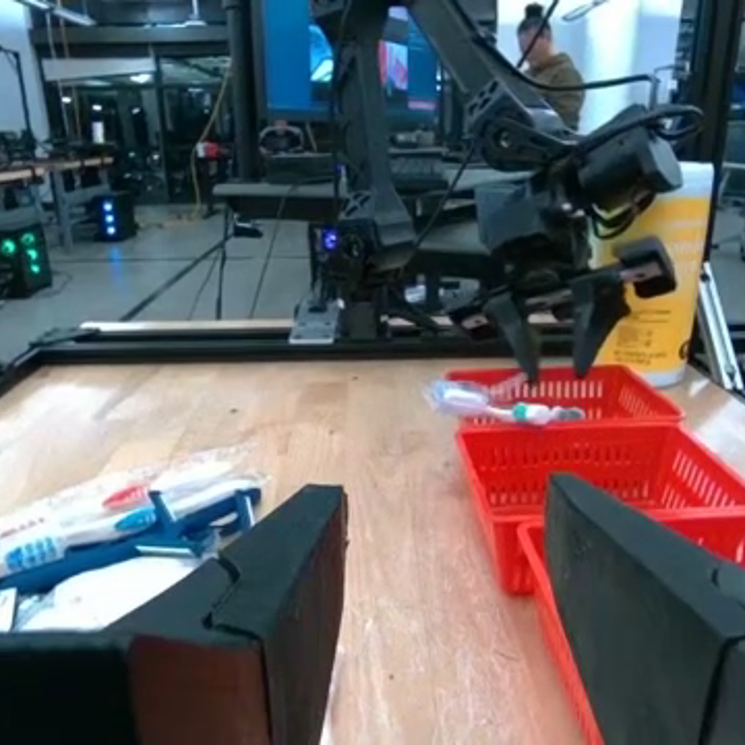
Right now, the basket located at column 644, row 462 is 389 millimetres from the gripper tips.
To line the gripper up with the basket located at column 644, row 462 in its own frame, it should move 169 millimetres to the right and 154 millimetres down.
